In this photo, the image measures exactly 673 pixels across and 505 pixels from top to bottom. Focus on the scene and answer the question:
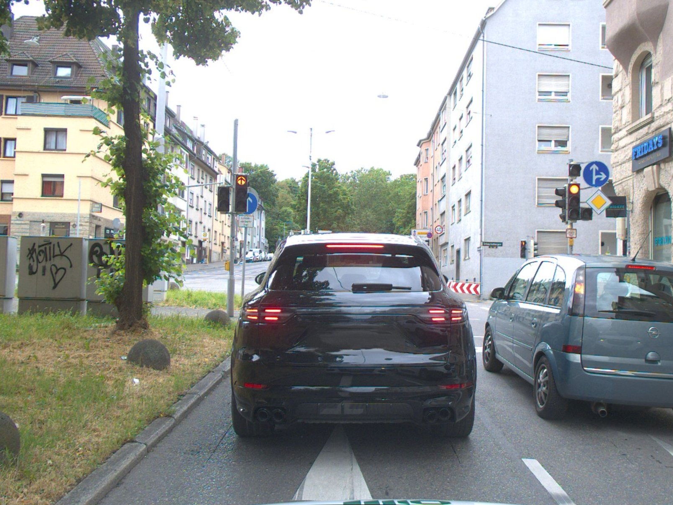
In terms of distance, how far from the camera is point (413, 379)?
5074 millimetres

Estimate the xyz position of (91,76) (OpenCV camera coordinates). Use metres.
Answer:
(-3.40, -2.33, 9.56)

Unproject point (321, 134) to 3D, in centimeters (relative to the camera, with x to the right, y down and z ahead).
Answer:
(-99, -779, 4711)

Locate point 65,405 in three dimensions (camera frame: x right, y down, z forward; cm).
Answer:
(-225, 121, 575)

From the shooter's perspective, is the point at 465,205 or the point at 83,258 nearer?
the point at 83,258

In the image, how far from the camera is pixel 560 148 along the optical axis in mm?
36096

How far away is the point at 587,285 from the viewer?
6350mm

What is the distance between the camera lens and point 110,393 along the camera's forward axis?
6379 millimetres

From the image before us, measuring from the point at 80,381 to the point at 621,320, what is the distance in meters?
5.14

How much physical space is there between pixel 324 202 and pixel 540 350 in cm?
5565

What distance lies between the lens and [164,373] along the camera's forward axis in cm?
766

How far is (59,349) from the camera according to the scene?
850 centimetres

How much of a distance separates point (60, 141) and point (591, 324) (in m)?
47.2

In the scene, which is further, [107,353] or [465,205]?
[465,205]

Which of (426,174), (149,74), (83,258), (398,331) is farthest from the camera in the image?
(426,174)

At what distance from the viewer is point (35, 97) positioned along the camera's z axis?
5052 cm

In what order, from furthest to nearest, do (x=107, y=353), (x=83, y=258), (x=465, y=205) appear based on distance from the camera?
(x=465, y=205) > (x=83, y=258) > (x=107, y=353)

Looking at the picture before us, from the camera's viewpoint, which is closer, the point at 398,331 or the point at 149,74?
the point at 398,331

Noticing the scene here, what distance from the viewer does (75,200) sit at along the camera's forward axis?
46727 mm

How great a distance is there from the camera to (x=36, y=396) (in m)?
6.12

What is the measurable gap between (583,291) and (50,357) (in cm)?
587

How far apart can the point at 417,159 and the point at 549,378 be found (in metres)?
68.4

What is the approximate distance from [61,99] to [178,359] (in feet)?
155
